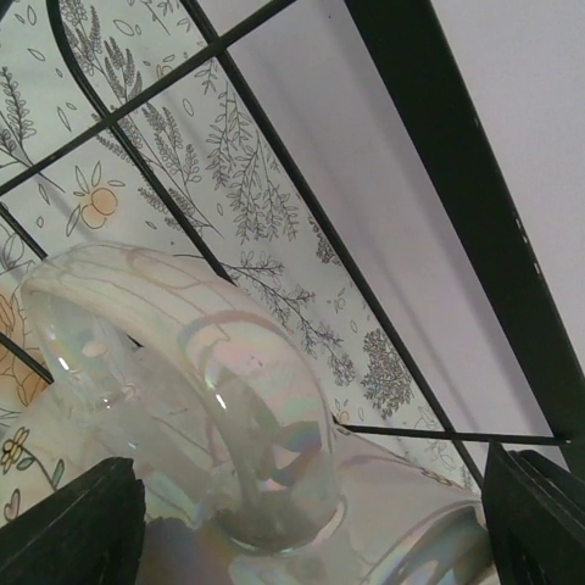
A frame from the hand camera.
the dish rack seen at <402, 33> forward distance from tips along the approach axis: 3.5 cm
